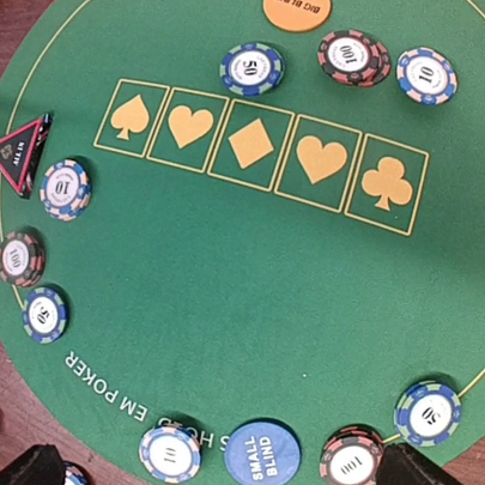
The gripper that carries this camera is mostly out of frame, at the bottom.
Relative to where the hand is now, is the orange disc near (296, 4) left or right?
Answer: right
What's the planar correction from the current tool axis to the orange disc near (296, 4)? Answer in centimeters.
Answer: right: 5.7 cm, then up: 15.5 cm
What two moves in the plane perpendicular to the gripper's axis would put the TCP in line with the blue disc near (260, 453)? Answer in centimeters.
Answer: right: 2.7 cm, then down: 11.9 cm
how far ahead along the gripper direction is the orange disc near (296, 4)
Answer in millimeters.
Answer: 241 mm
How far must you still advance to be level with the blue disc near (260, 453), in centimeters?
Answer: 10.4 cm
